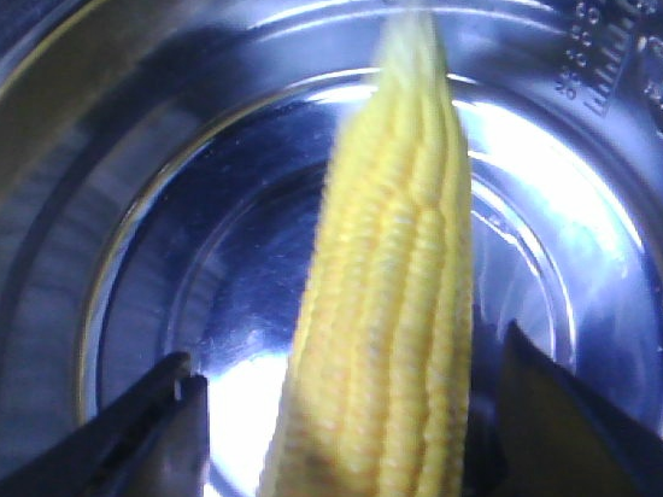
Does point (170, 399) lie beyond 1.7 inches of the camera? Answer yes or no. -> Yes.
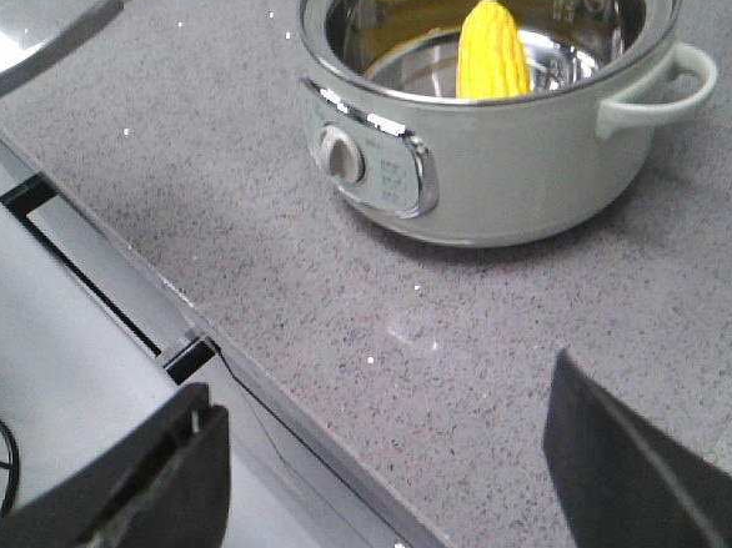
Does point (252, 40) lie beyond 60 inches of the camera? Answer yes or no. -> No.
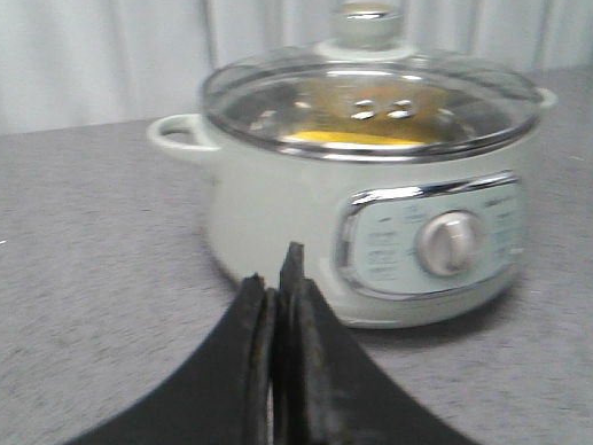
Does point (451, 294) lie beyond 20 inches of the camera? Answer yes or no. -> No.
